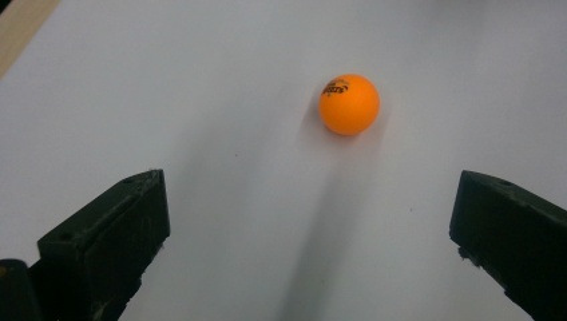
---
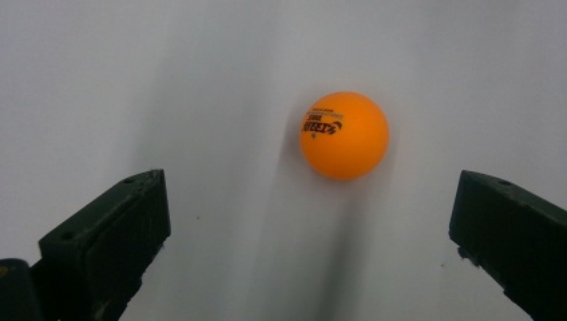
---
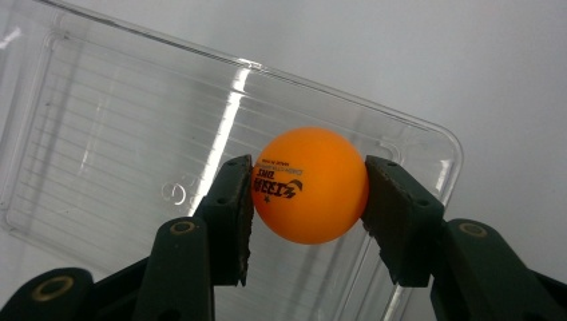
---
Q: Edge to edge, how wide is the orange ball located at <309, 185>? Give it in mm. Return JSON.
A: {"estimate_mm": 34}
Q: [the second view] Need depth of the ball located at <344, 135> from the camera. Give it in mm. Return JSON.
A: {"estimate_mm": 118}
